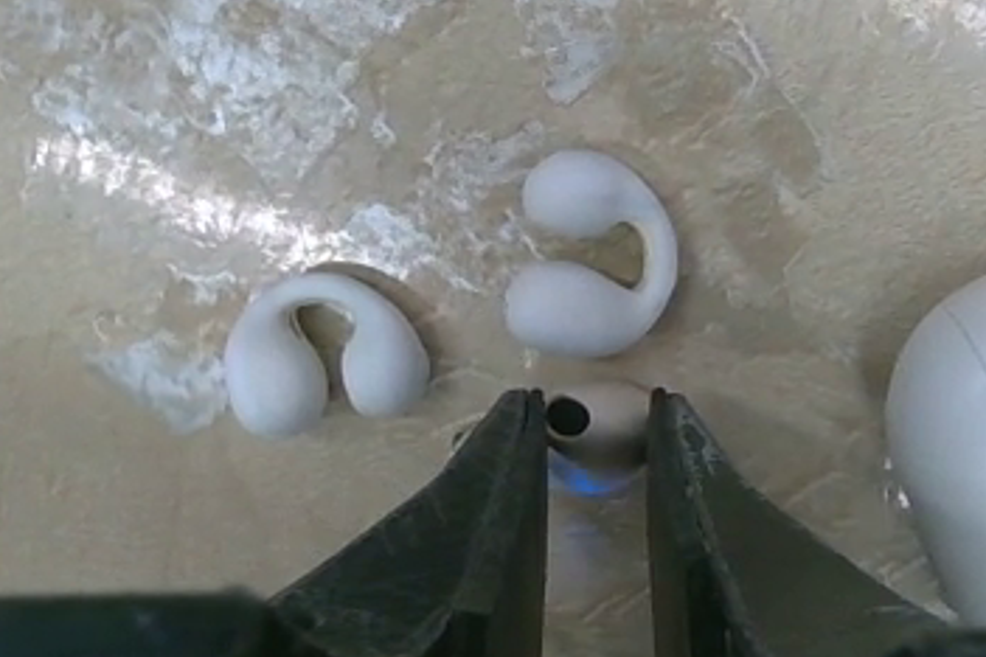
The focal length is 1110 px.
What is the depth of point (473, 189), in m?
0.157
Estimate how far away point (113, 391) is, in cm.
16.9
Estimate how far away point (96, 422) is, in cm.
17.0
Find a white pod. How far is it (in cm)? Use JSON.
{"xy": [279, 386], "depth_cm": 15.4}
